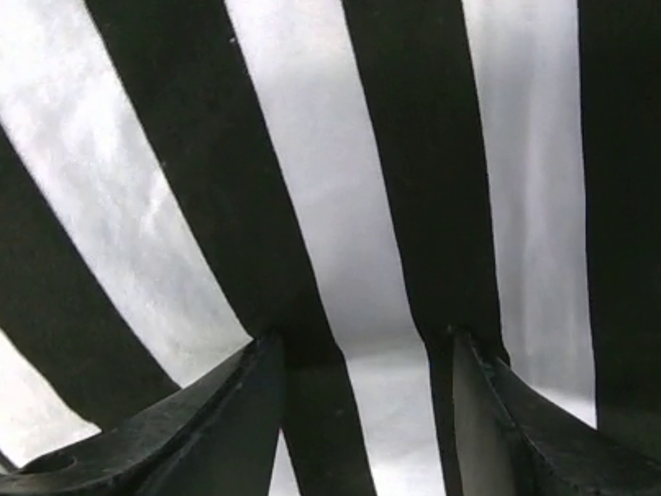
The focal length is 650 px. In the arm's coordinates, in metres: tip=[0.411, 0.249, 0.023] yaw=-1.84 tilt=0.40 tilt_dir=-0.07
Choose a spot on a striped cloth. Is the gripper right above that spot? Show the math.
Striped cloth: at (174, 119)
Spot straight below the gripper: (367, 348)
Error right in the picture ≈ -0.036 m
Error up in the picture ≈ 0.053 m
Picture right, in the arm's axes = (cos(yaw), sin(yaw)) = (cos(-1.84), sin(-1.84)) = (-0.266, -0.964)
Picture up, in the arm's axes = (-sin(yaw), cos(yaw)) = (0.964, -0.266)
Move = error right × picture right + error up × picture up = -0.036 × (-0.266, -0.964) + 0.053 × (0.964, -0.266) = (0.061, 0.021) m
Target = tip + move = (0.411, 0.249) + (0.061, 0.021) = (0.472, 0.270) m
Distance to move = √(0.061² + 0.021²) = 0.065 m
Lined up (within 0.02 m)? 0.065 ≥ 0.02, so no
